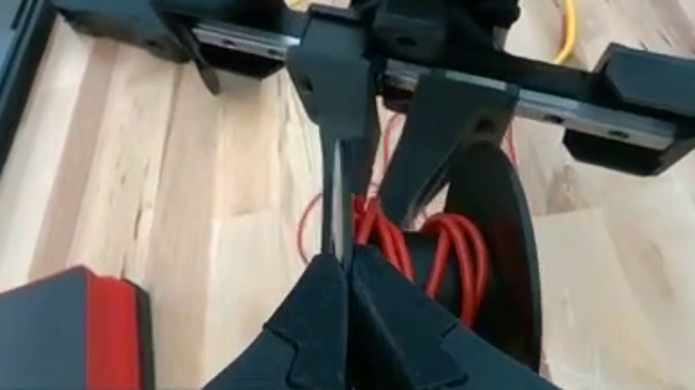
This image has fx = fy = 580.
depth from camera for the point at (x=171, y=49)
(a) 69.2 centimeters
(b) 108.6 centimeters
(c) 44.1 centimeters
(c) 44.1 centimeters

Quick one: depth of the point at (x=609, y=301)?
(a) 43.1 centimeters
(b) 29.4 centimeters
(b) 29.4 centimeters

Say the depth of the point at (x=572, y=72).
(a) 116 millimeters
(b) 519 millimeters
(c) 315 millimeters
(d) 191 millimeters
(d) 191 millimeters

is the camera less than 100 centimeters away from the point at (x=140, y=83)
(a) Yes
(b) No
(a) Yes

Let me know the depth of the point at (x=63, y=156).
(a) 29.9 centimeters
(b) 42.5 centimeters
(b) 42.5 centimeters

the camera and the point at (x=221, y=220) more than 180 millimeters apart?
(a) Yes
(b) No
(a) Yes

